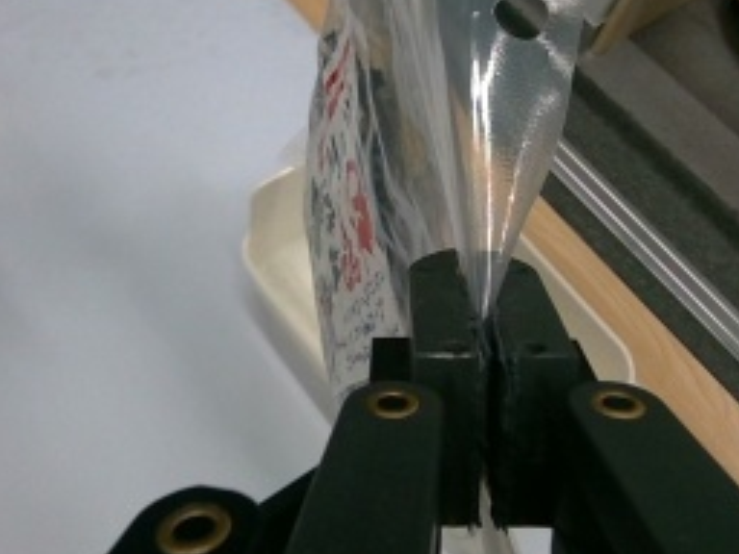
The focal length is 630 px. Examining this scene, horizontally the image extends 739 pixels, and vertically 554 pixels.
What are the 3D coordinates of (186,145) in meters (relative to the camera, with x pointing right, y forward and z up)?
(-0.141, 0.493, 0.102)

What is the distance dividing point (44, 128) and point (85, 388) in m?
0.209

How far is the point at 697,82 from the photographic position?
1.532 meters

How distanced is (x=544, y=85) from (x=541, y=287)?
1.19 inches

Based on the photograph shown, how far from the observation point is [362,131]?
0.143 metres

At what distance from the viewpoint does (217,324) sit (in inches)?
17.09

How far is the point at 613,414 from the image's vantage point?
70 millimetres

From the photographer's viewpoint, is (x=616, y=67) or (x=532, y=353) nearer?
(x=532, y=353)

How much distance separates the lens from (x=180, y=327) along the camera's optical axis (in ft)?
1.408

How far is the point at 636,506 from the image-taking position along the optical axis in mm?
56

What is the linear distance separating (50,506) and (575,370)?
0.380 meters

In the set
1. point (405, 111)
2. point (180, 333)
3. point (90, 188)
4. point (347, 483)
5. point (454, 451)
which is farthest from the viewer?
point (90, 188)

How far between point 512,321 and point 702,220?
4.743 ft

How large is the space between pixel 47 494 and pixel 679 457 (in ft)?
1.299

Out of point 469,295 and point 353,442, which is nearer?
point 353,442

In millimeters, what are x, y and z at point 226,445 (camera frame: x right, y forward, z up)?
(-89, 400, -106)

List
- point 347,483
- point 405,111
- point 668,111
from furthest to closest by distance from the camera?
point 668,111, point 405,111, point 347,483

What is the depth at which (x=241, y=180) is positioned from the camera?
1.597 feet

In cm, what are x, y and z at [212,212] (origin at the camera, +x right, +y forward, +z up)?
(-11.6, 47.1, 4.8)

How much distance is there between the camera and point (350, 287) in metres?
0.168

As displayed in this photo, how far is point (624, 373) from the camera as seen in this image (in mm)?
365

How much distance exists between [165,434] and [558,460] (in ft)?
1.185

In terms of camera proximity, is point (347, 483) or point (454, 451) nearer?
point (347, 483)
